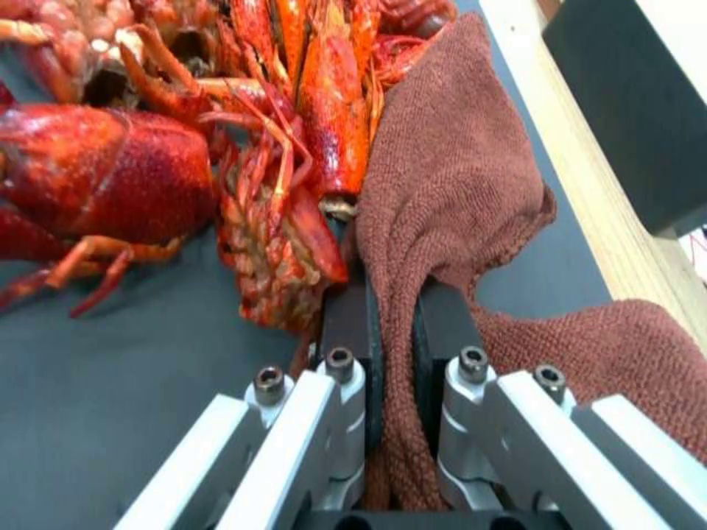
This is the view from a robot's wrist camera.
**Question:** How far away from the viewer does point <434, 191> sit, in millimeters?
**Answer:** 125

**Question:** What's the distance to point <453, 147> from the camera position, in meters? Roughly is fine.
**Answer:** 0.14

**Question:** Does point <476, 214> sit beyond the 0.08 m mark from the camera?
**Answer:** Yes

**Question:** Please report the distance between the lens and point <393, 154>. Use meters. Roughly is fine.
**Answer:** 0.13

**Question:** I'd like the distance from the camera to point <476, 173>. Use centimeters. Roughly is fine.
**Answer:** 13

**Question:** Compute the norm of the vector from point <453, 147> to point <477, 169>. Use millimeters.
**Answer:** 12

